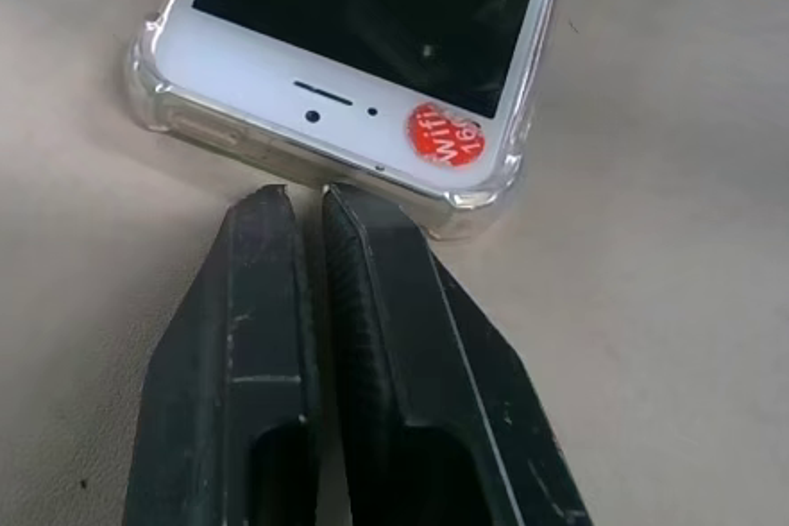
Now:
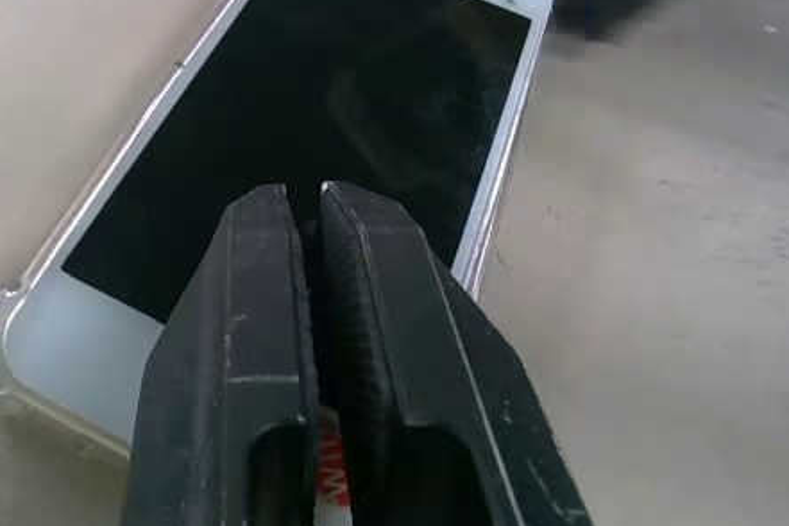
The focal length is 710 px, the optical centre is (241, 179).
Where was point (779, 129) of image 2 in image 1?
out of view
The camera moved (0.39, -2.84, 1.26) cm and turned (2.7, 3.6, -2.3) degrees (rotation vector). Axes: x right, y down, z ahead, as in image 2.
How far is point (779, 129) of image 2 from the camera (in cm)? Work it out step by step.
In image 1: out of view, so can't triangulate
Estimated depth ≈ 13.2 cm
